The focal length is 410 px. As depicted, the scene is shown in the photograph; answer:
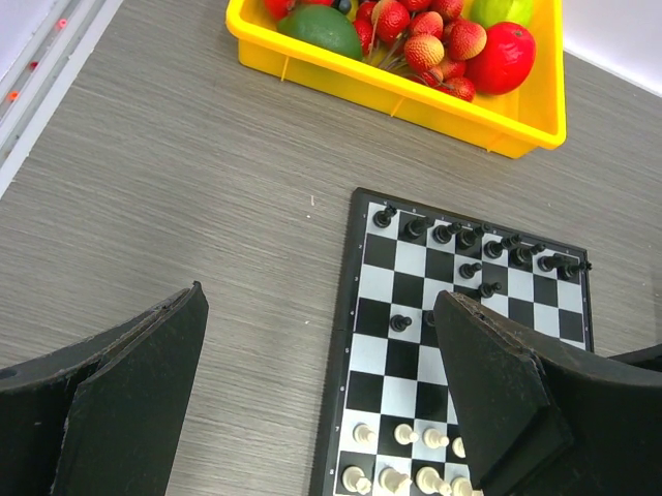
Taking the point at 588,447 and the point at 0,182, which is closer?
the point at 588,447

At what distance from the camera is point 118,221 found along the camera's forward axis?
1.116 feet

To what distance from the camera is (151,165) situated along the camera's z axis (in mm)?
361

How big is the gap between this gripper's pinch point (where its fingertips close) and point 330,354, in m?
0.217

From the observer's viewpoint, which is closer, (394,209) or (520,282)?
(394,209)

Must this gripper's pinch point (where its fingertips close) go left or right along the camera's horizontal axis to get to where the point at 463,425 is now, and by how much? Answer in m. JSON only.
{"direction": "right", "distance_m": 0.043}

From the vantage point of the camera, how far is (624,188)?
52.6 centimetres

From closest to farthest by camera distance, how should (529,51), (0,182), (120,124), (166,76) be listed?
1. (0,182)
2. (120,124)
3. (166,76)
4. (529,51)

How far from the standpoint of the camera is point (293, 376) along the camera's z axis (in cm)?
34.3

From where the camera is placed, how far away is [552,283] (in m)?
0.427

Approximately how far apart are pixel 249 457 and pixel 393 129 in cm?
35.0

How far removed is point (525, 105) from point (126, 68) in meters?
0.446

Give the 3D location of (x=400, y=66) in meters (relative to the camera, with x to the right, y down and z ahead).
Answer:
(0.074, -0.197, 0.432)

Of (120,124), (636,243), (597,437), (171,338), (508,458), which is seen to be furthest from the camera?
(636,243)

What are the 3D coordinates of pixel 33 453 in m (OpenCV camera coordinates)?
(-0.045, 0.030, 0.060)

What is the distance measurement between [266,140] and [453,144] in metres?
0.215

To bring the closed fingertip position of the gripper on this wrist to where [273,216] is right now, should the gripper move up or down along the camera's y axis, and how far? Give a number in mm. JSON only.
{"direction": "up", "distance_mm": 50}

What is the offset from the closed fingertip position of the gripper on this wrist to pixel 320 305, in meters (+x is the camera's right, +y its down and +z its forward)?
(-0.007, 0.031, 0.218)

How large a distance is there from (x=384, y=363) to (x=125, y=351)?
0.289 m

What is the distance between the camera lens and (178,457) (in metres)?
0.303

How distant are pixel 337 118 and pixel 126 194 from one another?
222 millimetres

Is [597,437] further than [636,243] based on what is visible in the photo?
No

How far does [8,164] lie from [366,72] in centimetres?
31.8

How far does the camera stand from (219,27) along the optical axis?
1.394ft

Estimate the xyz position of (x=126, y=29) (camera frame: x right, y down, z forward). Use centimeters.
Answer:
(-20.2, -21.7, 39.5)

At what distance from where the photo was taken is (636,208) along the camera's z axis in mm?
521

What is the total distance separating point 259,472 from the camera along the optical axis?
0.314 metres
